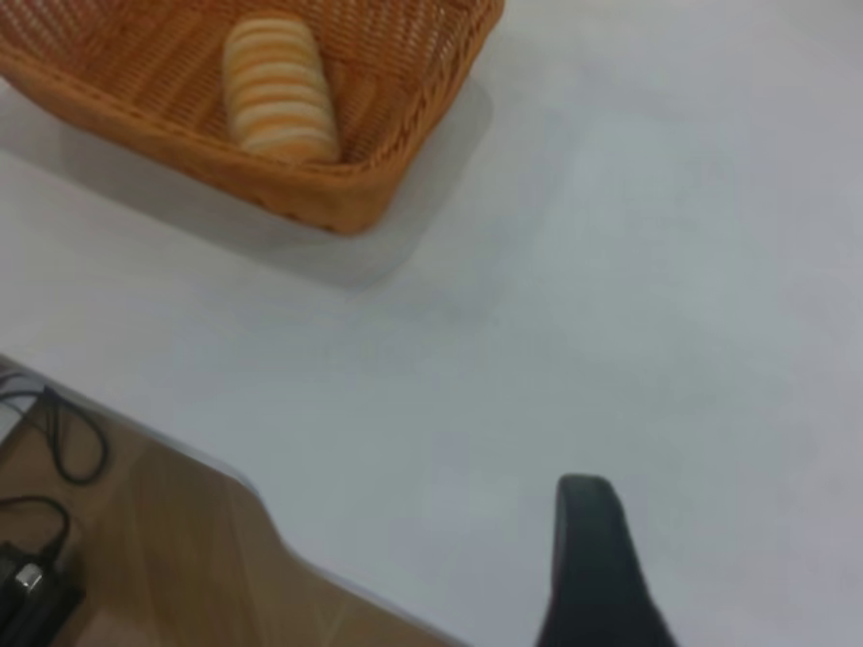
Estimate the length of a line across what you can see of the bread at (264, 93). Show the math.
Physical size ≈ 6.3 cm
Edges: (225, 99), (326, 84)
Apparent size = √((326 − 225)² + (99 − 84)²) = 102 px
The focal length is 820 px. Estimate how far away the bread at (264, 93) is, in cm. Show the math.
Distance = focal length × physical size / apparent size = 820 × 6.3 / 102 = 50.6 cm
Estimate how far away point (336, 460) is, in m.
0.439
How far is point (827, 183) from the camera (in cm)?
55.6
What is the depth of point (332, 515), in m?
0.424
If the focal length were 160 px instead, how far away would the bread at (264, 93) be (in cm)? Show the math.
Distance = focal length × physical size / apparent size = 160 × 6.3 / 102 = 9.9 cm
